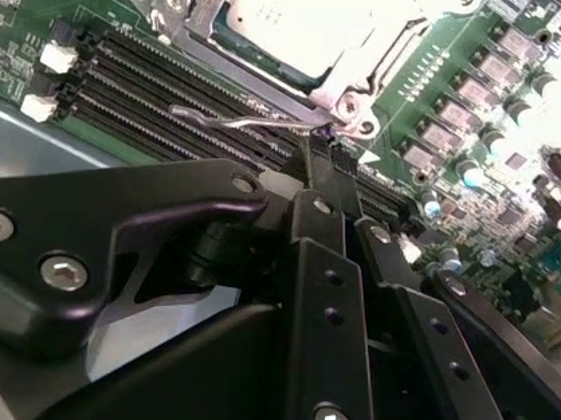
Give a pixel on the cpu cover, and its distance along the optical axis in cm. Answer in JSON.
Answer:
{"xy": [396, 47], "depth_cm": 17.8}

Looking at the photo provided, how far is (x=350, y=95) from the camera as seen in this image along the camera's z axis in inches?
7.44

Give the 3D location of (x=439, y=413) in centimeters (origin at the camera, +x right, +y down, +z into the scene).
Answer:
(2.3, 2.9, 7.6)

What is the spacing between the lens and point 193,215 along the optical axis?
0.098 metres

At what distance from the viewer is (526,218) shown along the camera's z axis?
0.223 metres

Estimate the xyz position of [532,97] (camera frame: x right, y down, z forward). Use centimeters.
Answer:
(9.2, -4.1, 19.3)

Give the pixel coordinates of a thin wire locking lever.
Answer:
[235, 122]

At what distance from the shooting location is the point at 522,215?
8.73 inches

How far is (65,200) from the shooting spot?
83 mm

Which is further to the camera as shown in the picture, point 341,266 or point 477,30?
point 477,30

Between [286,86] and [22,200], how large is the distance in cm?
12.4

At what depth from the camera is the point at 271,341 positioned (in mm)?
83

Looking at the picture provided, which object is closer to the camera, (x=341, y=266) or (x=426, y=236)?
(x=341, y=266)

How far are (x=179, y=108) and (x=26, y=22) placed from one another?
60 millimetres

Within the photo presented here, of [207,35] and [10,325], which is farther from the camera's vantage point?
[207,35]

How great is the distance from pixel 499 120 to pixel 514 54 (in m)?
0.027

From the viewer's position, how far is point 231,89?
194mm

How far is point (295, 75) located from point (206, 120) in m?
0.038

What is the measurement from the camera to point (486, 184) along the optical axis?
0.214m
